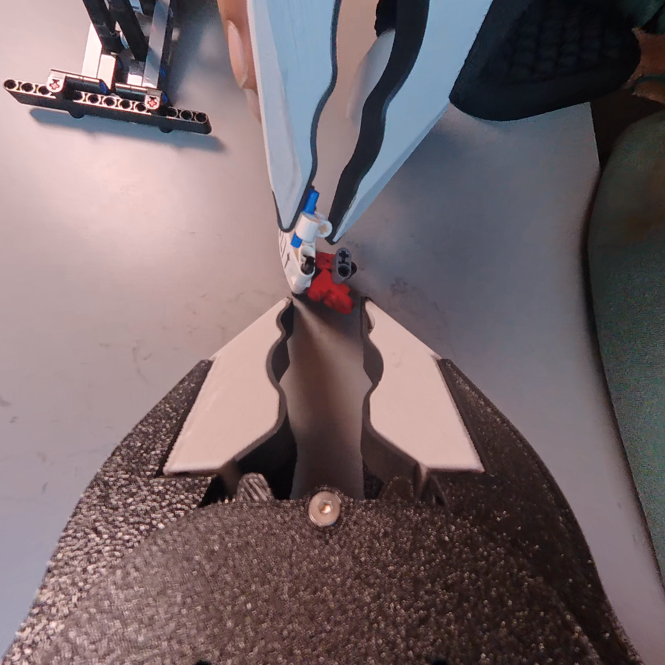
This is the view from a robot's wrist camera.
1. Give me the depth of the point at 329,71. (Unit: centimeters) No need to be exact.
8 cm
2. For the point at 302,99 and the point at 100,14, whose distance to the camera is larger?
the point at 100,14
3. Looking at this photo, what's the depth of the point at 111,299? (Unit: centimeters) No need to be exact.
14 cm
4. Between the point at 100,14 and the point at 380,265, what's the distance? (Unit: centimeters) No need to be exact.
20 cm
